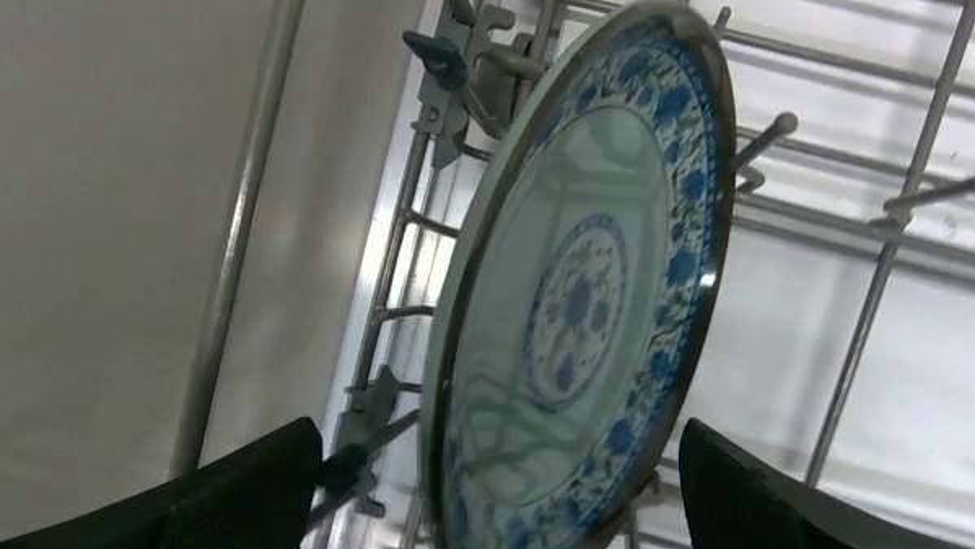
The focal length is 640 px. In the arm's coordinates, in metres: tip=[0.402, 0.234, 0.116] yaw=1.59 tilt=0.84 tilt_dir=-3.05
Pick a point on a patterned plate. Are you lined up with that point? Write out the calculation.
Patterned plate: pixel (570, 328)
Spot straight below the gripper: (494, 429)
Offset right in the picture ~ 0.017 m
Offset up in the picture ~ 0.024 m
Picture right, in the arm's axes = (cos(yaw), sin(yaw)) = (cos(1.59), sin(1.59)) = (-0.019, 1.000)
Picture up, in the arm's axes = (-sin(yaw), cos(yaw)) = (-1.000, -0.019)
Move = offset right * picture right + offset up * picture up = 0.017 * (-0.019, 1.000) + 0.024 * (-1.000, -0.019) = (-0.024, 0.017) m
Goal = tip + move = (0.402, 0.234) + (-0.024, 0.017) = (0.378, 0.251) m
Distance to move = sqrt((-0.024)**2 + 0.017**2) = 0.029 m
Lined up (within 0.02 m)? 0.029 >= 0.02, so no
